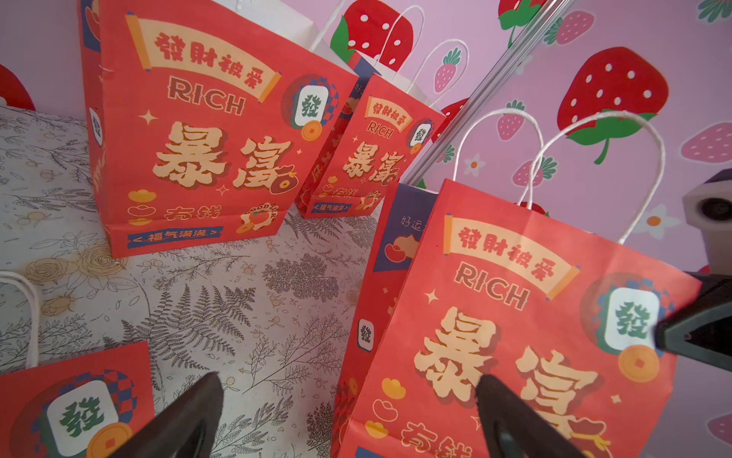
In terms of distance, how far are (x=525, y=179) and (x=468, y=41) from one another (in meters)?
0.344

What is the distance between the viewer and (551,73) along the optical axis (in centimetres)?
61.7

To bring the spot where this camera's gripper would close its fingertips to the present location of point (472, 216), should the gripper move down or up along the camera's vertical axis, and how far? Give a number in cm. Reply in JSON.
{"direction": "up", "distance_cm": 6.4}

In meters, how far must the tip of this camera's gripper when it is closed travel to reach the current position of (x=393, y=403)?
0.135

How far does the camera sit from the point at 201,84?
0.202m

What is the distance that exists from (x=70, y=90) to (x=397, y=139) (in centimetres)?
46.4

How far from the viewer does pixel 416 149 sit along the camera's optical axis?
0.519 metres

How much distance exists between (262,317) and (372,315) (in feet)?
0.585

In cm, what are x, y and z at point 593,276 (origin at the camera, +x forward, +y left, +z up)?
(17.7, -16.4, -2.5)

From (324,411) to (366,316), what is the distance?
153mm

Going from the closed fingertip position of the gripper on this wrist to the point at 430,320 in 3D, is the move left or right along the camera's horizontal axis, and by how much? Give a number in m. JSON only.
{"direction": "right", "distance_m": 0.055}

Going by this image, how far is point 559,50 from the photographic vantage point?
606mm

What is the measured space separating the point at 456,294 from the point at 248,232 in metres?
0.311

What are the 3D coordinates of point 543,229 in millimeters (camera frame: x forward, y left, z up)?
(176, -128, 5)

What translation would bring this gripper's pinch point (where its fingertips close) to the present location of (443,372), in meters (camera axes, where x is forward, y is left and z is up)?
(0.102, -0.066, -0.047)

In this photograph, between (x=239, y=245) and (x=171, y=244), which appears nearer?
(x=171, y=244)

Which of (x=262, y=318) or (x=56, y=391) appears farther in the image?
(x=262, y=318)

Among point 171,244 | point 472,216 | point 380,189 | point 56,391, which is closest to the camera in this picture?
point 472,216

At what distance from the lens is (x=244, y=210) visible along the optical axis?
343mm

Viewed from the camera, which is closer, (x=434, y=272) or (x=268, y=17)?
(x=434, y=272)

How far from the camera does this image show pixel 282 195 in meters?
0.361

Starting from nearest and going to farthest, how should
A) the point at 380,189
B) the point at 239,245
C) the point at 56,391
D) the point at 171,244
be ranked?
the point at 56,391, the point at 171,244, the point at 239,245, the point at 380,189

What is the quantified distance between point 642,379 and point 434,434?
148 millimetres

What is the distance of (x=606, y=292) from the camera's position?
0.581 ft

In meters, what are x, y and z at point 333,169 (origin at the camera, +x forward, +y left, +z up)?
(0.438, 0.041, 0.108)

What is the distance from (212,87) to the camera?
208 mm

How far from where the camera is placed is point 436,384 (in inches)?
7.82
